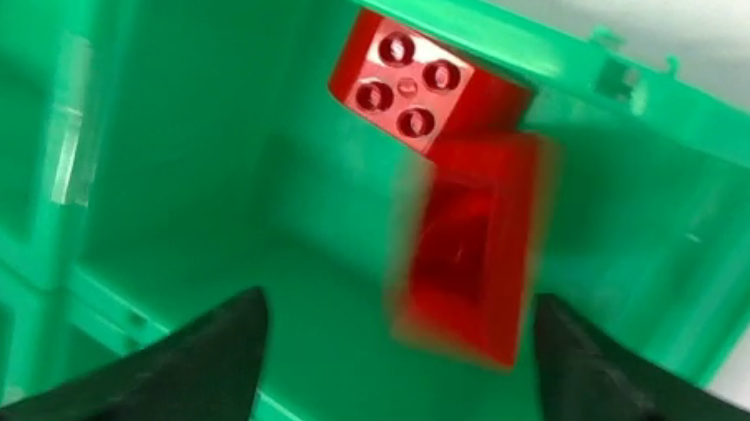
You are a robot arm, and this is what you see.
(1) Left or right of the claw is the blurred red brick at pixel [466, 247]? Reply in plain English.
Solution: Relative to the gripper, the blurred red brick at pixel [466, 247] is on the right.
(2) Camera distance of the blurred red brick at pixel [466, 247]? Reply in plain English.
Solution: The camera's distance to the blurred red brick at pixel [466, 247] comes out to 189 mm.
